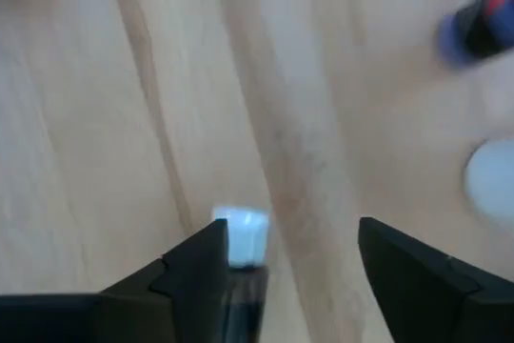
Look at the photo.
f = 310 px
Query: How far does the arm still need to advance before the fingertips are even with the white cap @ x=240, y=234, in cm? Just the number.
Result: 4
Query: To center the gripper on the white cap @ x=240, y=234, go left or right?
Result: left
